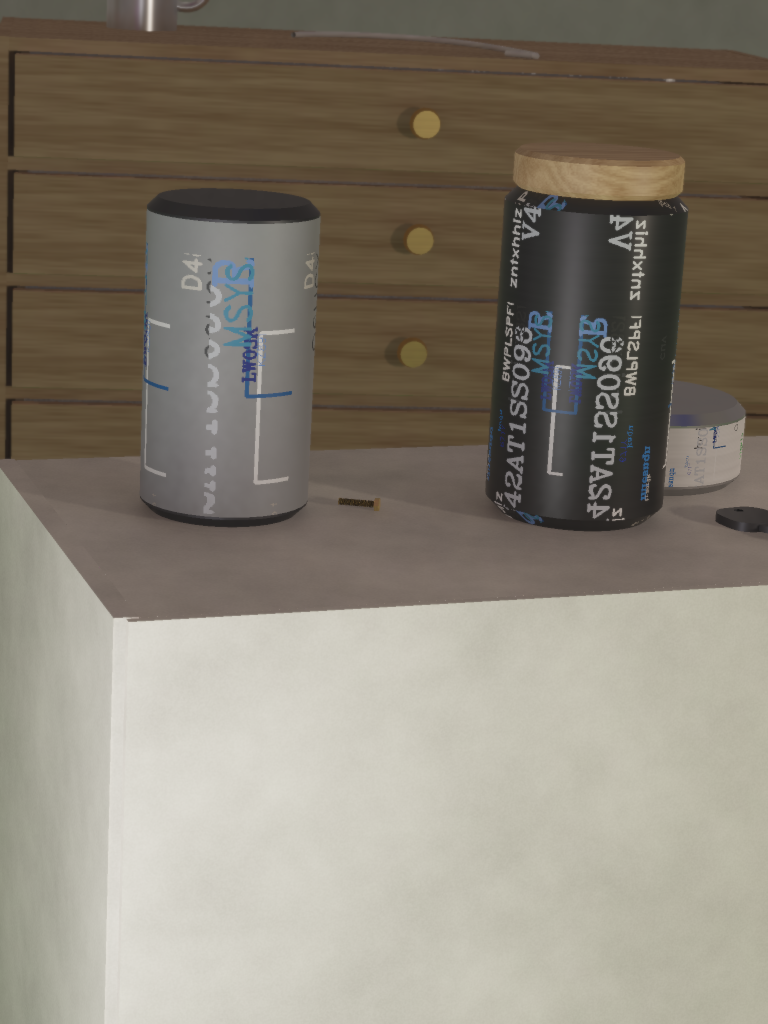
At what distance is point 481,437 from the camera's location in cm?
209.1

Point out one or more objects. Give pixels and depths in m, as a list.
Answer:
- jar (586, 335): 0.857 m

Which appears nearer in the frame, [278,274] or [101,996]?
[101,996]

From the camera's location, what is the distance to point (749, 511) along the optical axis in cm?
91.2

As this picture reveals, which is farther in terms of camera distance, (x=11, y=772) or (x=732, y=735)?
(x=11, y=772)

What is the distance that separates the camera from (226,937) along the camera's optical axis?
78.7 cm

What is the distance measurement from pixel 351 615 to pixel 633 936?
0.586 ft

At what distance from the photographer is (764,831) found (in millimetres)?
853

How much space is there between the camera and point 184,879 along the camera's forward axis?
775 millimetres

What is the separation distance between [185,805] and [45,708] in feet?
0.372

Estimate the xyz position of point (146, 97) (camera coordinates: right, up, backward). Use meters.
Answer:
(-0.207, 0.362, -1.967)

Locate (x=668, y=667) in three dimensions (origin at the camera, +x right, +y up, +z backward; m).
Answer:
(0.103, -0.057, -0.819)

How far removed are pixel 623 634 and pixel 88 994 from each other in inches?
9.09

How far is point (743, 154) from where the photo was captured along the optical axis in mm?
2055

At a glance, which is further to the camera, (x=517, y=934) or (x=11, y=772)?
(x=11, y=772)

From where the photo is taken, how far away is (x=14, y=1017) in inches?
37.40

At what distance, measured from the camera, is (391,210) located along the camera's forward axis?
6.638 ft

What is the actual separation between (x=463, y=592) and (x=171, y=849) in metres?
0.135
